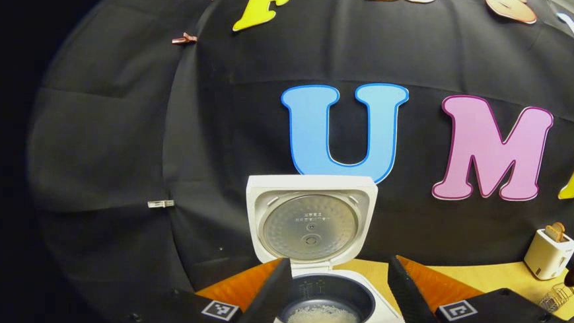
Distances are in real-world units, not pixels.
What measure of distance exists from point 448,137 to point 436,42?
0.967 ft

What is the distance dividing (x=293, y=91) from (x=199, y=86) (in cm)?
41.7

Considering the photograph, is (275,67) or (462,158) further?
(275,67)

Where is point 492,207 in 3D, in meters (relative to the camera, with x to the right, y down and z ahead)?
(0.567, 0.151, 0.374)

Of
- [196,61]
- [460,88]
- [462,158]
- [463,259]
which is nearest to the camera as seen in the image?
[460,88]

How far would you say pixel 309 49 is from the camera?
52.2cm

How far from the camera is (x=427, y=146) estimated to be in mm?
437

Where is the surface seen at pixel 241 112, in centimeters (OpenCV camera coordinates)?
(-15.3, -17.6, 66.2)

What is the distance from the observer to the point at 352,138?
52.2 centimetres

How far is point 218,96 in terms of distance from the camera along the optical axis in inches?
27.36

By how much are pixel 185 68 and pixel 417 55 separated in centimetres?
81.1

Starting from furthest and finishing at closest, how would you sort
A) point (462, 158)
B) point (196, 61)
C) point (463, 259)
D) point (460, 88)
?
point (196, 61) > point (463, 259) > point (462, 158) > point (460, 88)

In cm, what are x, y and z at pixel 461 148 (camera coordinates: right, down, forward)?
(42.3, -4.1, 39.1)

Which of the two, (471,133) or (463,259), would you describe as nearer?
(471,133)

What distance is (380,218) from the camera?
54.6 cm

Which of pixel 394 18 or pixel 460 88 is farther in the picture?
pixel 394 18

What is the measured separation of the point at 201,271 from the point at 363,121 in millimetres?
889

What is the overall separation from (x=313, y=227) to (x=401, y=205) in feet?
0.923

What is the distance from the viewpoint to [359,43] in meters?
0.458

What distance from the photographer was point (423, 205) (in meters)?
0.476

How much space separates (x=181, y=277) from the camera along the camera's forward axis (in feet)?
2.213

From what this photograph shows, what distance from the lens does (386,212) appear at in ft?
1.748

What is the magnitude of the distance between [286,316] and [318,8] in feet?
3.090
